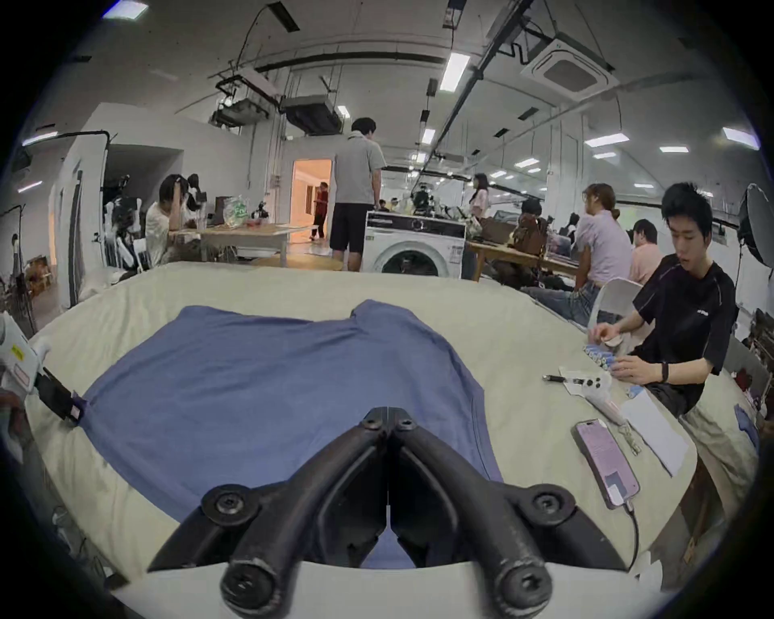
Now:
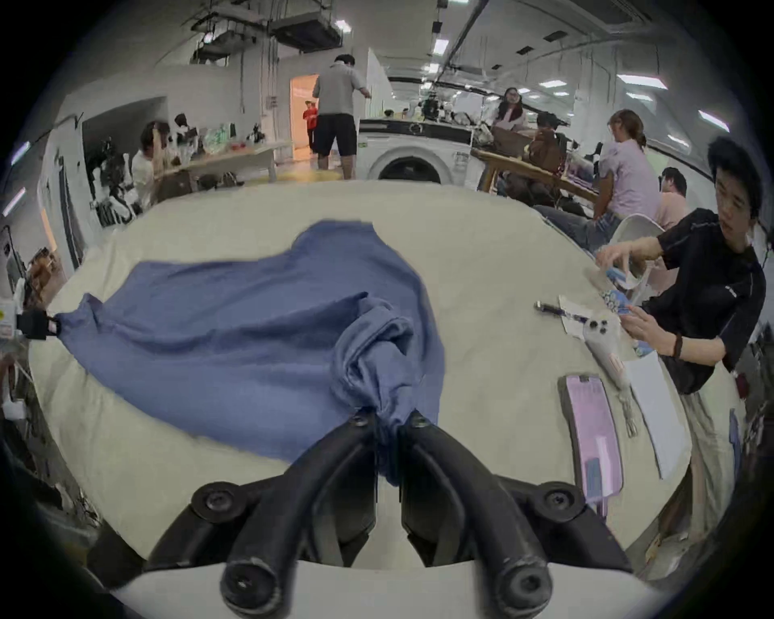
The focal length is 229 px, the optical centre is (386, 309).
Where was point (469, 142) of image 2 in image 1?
[463, 235]
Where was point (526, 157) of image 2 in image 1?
[511, 243]
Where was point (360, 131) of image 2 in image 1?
[368, 224]
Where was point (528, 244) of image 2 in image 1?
[526, 327]
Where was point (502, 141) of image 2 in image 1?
[490, 231]
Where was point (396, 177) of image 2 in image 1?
[398, 270]
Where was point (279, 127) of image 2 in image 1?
[280, 208]
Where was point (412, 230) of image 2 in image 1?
[433, 324]
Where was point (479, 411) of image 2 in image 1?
[522, 458]
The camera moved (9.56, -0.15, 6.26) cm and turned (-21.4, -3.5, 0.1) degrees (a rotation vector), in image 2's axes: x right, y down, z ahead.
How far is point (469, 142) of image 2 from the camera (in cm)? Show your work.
Match in image 1: (463, 235)
Lens distortion: too large to triangulate
Depth ≈ 92.1 cm
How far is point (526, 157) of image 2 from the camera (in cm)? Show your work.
Match in image 1: (511, 243)
Lens distortion: too large to triangulate
Depth ≈ 105.3 cm
